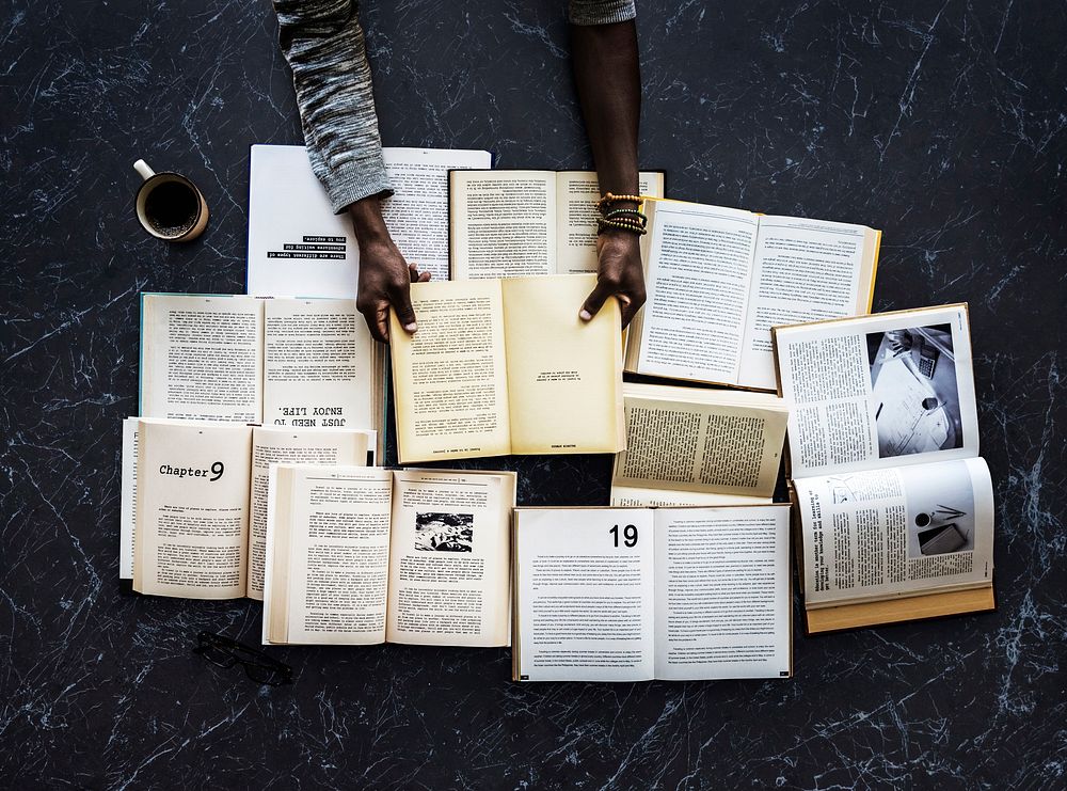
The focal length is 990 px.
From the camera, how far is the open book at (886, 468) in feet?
Approx. 4.0 ft.
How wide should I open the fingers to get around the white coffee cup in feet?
Approx. 0.3 ft.
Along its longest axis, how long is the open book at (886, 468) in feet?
Approx. 1.2 ft.
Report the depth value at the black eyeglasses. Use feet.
Approx. 4.0 ft.
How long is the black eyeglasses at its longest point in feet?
Approx. 0.4 ft.
